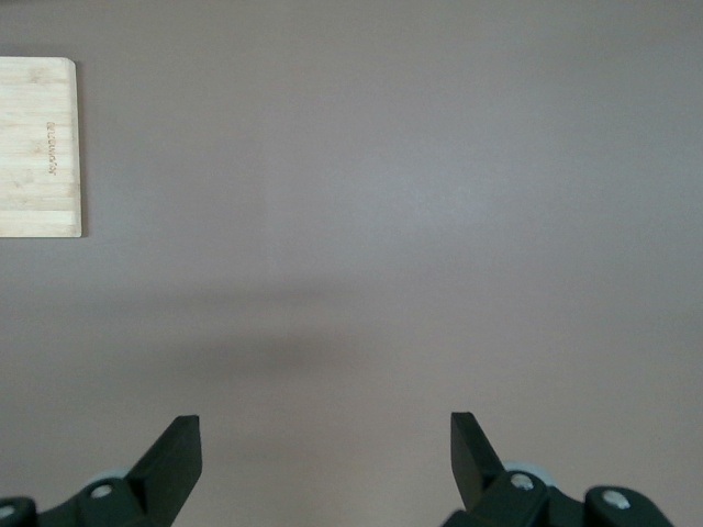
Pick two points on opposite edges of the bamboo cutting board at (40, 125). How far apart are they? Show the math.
Real size ≈ 23.8 cm
Edge pixels: (40, 58), (40, 236)
Size in the image = 236 - 58 = 178 px
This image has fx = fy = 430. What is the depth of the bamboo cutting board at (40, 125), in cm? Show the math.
Depth = focal length * real size / size in the image = 430 * 23.8 / 178 = 57.5 cm
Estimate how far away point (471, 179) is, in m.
0.590
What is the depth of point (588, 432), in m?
0.615
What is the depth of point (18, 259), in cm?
59.7
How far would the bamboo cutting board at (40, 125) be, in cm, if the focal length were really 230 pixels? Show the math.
Depth = focal length * real size / size in the image = 230 * 23.8 / 178 = 30.8 cm
